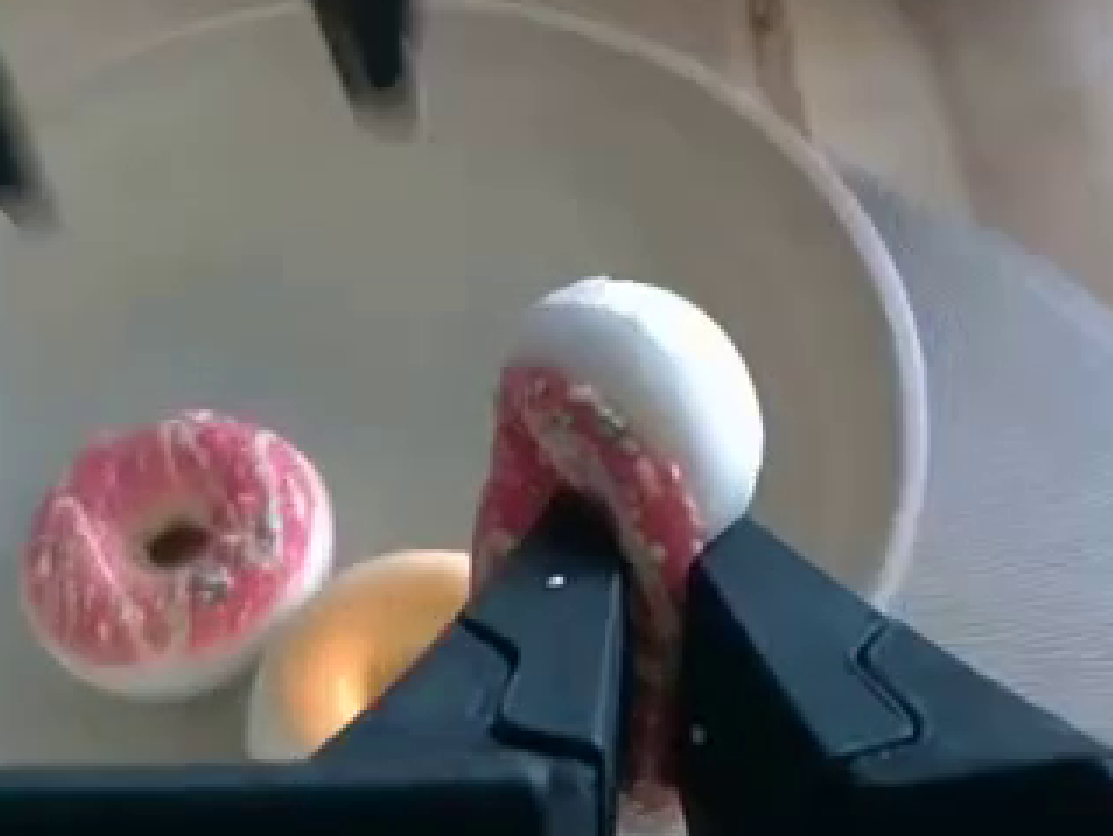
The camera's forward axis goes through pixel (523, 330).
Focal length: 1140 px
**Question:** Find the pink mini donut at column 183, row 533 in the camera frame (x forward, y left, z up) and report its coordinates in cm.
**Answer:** (18.9, 5.9, -3.3)

